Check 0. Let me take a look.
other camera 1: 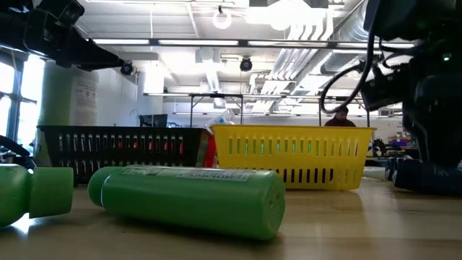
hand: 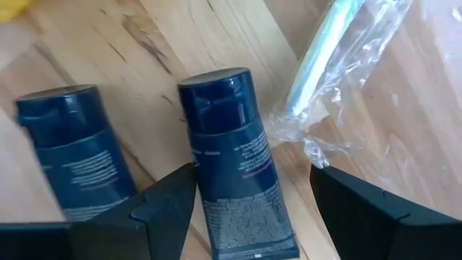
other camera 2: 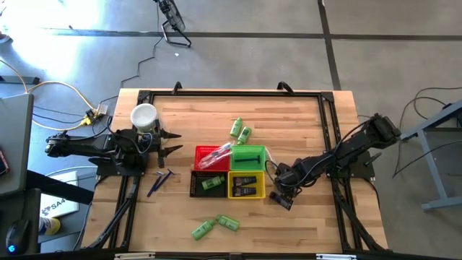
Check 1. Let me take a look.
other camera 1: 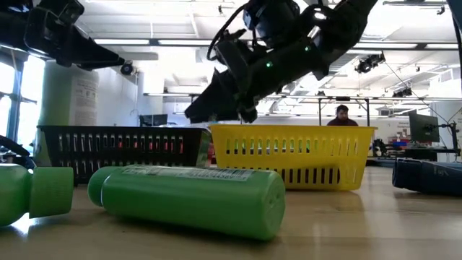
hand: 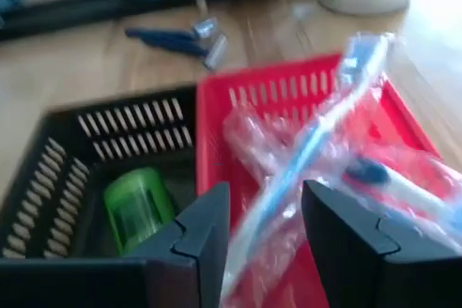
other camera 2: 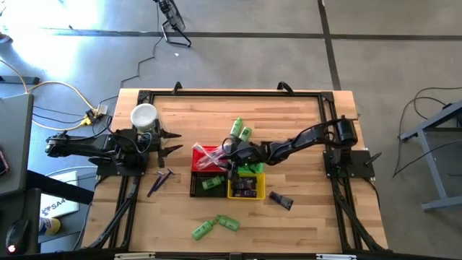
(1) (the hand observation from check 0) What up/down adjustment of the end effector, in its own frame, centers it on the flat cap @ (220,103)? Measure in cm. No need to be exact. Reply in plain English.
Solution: Viewed through the wrist-mounted camera, the flat cap @ (220,103) is displaced vertically from the gripper's boresight by 4 cm up.
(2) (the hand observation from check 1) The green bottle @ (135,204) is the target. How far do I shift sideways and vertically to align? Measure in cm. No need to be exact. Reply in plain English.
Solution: Lining the jaws up with the green bottle @ (135,204) requires a translation of 7 cm left and 4 cm down.
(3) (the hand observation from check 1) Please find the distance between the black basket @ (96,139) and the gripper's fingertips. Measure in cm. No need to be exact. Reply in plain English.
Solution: Distance from the claw tips to the black basket @ (96,139) is estimated at 17 cm.
